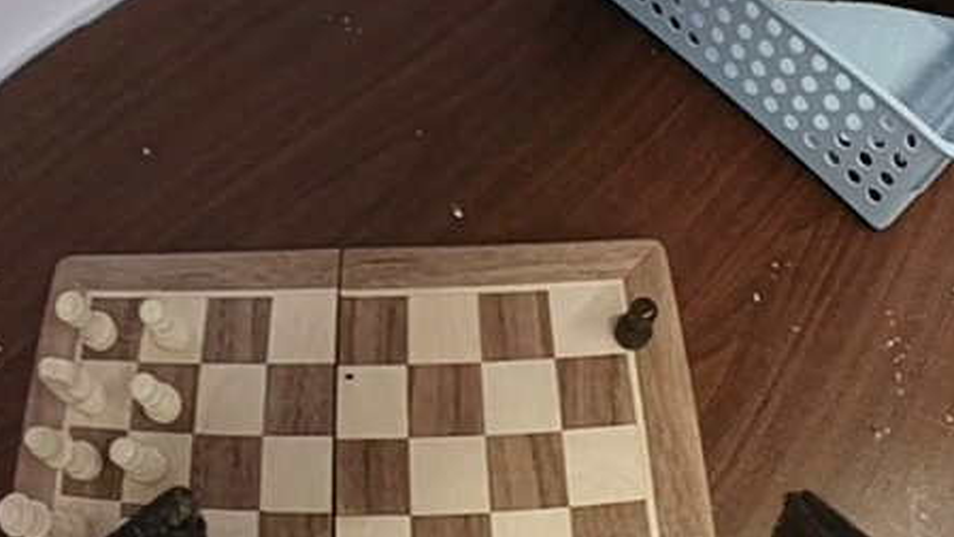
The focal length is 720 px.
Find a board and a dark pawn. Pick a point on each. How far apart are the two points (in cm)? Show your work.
Board: at (429, 457), depth ≈ 25.8 cm
Dark pawn: at (637, 322), depth ≈ 27.8 cm
Difference across the image ≈ 9.5 cm
Depth difference = 27.8 − 25.8 = 2.0 cm
Straight-line distance = √(difference across the image² + depth difference²) = √(9.5² + 2.0²) = 9.7 cm
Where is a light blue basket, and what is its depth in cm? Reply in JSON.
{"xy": [882, 94], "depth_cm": 29.0}
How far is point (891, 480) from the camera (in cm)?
26.9
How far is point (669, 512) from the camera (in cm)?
24.5
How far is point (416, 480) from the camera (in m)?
0.25
